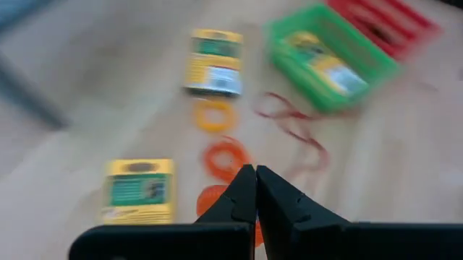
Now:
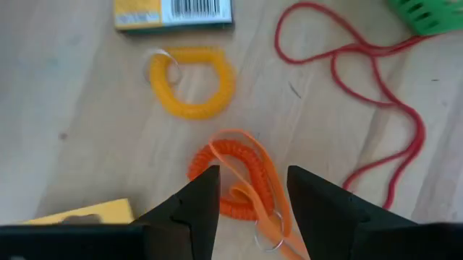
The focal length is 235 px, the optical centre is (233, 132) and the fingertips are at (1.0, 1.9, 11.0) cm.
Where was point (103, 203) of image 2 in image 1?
[159, 158]
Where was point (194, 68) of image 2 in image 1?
[215, 110]
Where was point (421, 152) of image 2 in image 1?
[325, 167]
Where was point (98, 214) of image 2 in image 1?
[154, 163]
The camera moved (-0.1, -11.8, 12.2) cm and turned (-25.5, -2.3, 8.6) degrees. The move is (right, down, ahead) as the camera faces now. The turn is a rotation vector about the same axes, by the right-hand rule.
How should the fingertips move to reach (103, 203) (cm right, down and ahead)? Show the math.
Match in image 1: (159, 158)
Lens distortion: small
Without the rotation = (159, 158) rotated by (25.5, 2.3, -8.6) degrees = (163, 62)
Parallax in y = 62 - 203 = -141 px
Pixels from centre = 62 - 132 = -70 px
Depth = (focal length · move down - pixels from centre · move ahead) / parallax = (235 · (-11.8) - (-70) · 12.2) / (-141) = (-2773 - (-854)) / (-141) = -1919 / (-141) = 13.6 cm
Right of the camera = (x - centre x) · depth / focal length = (103 - 233) · 13.6 / 235 = -7.5 cm
Down from the camera = (y - centre y) · depth / focal length = (203 - 132) · 13.6 / 235 = 4.1 cm
From the fingertips = (right, down, depth) - fingertips = (-7.5, 4.1, 13.6) - (1.0, 1.9, 11.0) = (-8.5, 2.2, 2.6) cm
Between the fingers? no
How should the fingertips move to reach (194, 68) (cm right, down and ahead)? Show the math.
Match in image 1: (215, 110)
Lens distortion: small
Without the rotation = (215, 110) rotated by (25.5, 2.3, -8.6) degrees = (210, -5)
Parallax in y = -5 - 68 = -73 px
Pixels from centre = -5 - 132 = -137 px
Depth = (focal length · move down - pixels from centre · move ahead) / parallax = (235 · (-11.8) - (-137) · 12.2) / (-73) = (-2773 - (-1671.4)) / (-73) = -1101.6 / (-73) = 15.1 cm
Right of the camera = (x - centre x) · depth / focal length = (194 - 233) · 15.1 / 235 = -2.5 cm
Down from the camera = (y - centre y) · depth / focal length = (68 - 132) · 15.1 / 235 = -4.1 cm
From the fingertips = (right, down, depth) - fingertips = (-2.5, -4.1, 15.1) - (1.0, 1.9, 11.0) = (-3.5, -6.0, 4.1) cm
Between the fingers? no
